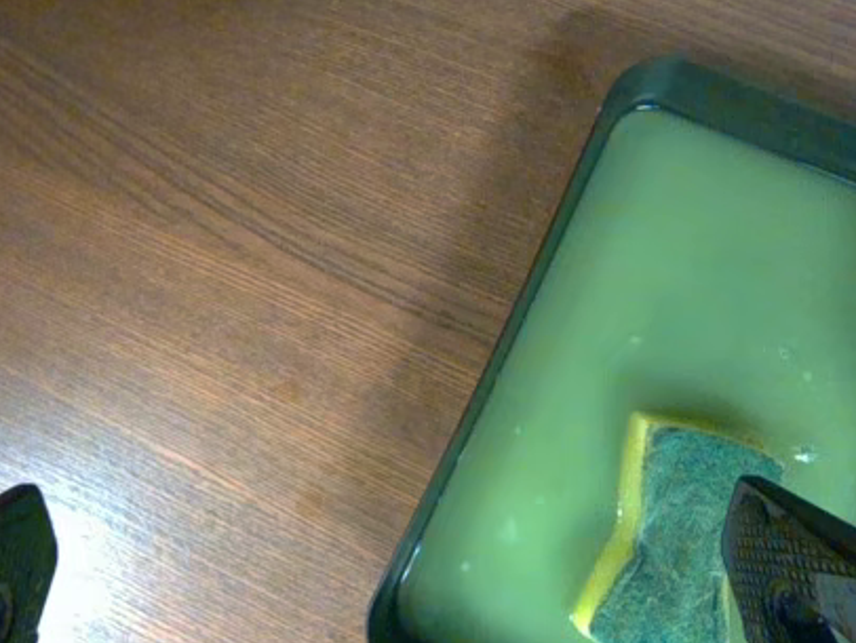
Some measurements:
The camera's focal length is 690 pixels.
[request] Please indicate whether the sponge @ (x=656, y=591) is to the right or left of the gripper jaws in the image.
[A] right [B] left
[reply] [A] right
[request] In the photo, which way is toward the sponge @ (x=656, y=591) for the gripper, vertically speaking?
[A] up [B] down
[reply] [B] down
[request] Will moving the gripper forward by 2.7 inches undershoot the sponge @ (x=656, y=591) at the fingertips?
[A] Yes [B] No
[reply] [A] Yes
